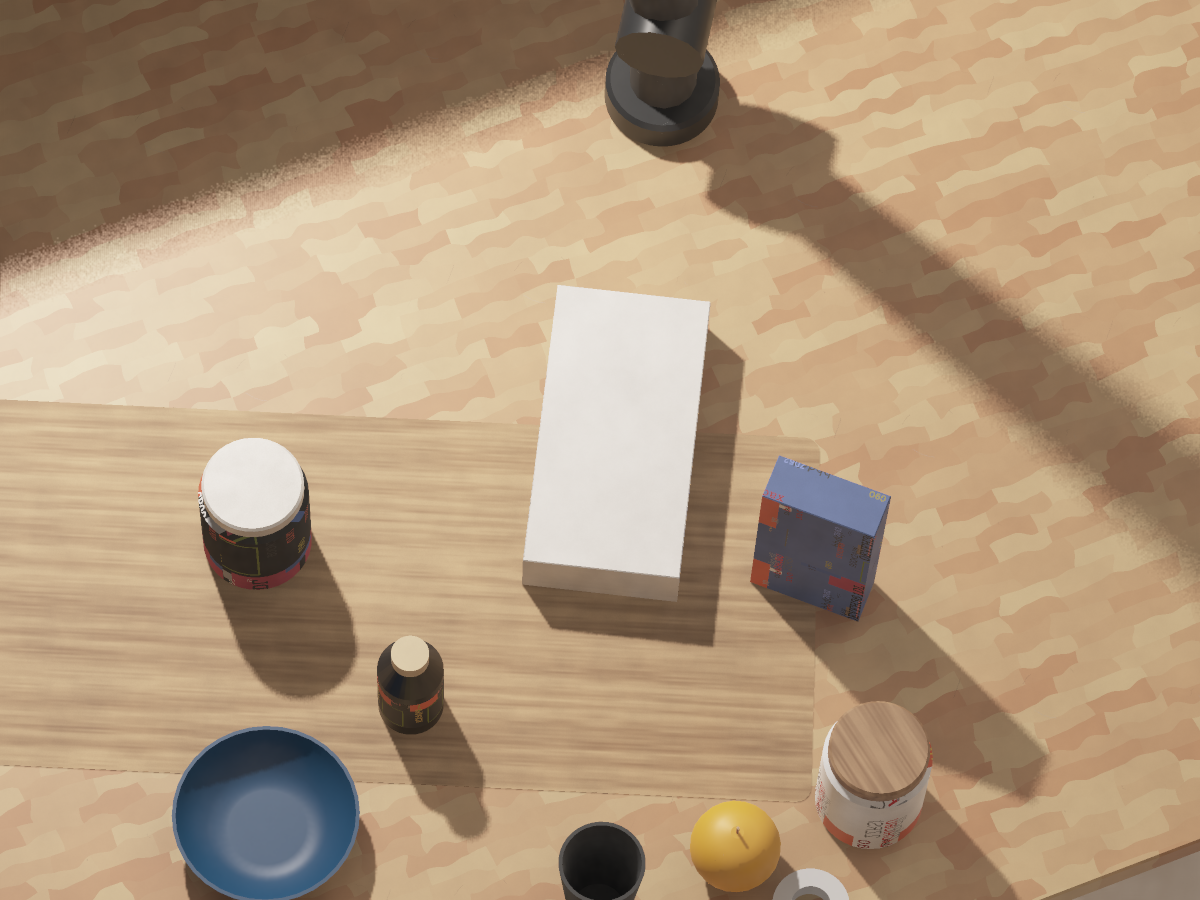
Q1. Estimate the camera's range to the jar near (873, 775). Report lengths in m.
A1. 4.02 metres

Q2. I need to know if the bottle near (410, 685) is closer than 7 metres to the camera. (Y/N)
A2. Y

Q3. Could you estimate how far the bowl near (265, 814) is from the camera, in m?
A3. 4.12 metres

